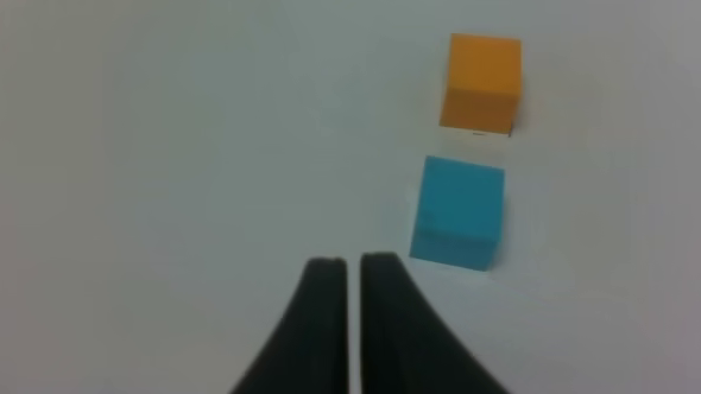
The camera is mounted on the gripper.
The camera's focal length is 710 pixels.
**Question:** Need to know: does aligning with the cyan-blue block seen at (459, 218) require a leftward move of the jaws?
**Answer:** No

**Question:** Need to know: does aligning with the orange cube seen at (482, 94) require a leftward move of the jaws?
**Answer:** No

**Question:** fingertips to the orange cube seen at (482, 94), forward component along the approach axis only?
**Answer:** 26.9 centimetres forward.

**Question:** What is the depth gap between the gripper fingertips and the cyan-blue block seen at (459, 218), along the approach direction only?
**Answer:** Around 20.4 centimetres forward.

